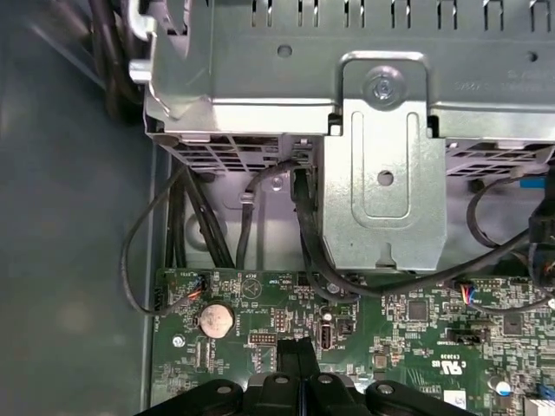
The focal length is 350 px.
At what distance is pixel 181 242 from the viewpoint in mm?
230

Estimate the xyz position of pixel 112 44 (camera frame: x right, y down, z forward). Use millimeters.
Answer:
(-58, -60, 122)

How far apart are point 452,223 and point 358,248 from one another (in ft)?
0.42

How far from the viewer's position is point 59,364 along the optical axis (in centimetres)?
12.5

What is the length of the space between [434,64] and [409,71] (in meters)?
0.01

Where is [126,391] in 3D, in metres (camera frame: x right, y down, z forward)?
(-0.080, 0.096, 0.183)

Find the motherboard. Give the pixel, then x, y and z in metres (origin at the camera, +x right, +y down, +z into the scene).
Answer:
(408, 323), at (0.081, 0.069, 0.210)

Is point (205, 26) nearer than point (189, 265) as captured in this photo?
Yes

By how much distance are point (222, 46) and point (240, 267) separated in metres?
0.13

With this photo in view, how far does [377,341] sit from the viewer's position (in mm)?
209

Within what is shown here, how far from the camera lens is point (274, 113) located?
0.14 meters

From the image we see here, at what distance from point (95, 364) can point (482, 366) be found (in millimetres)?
214

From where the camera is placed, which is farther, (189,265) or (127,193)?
(189,265)

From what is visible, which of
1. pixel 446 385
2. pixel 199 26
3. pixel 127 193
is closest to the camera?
pixel 199 26

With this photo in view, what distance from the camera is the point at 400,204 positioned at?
0.13m

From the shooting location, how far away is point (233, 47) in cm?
14.0

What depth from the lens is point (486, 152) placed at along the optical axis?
0.16 metres

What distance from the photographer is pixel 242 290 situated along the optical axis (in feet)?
0.70
